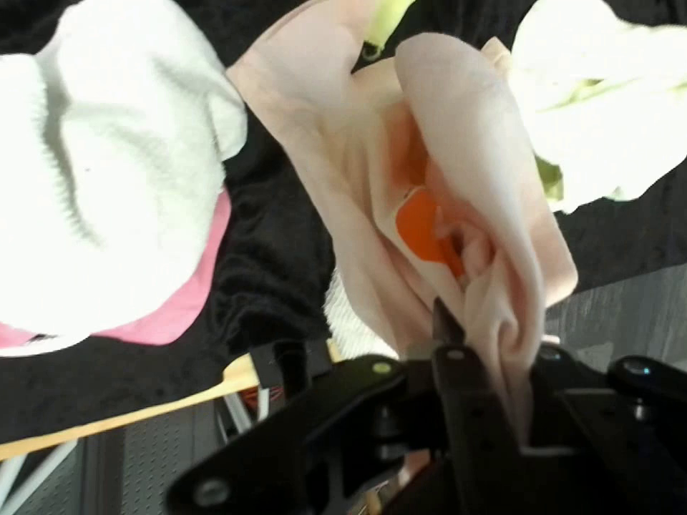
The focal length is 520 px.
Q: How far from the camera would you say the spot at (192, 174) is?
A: 14.0 inches
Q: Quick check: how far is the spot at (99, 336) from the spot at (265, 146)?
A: 8.9 inches
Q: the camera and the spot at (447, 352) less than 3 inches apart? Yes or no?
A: No
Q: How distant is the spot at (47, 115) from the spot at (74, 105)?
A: 0.6 inches
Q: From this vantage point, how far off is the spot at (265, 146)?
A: 16.9 inches
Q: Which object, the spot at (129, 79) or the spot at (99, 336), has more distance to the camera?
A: The spot at (99, 336)
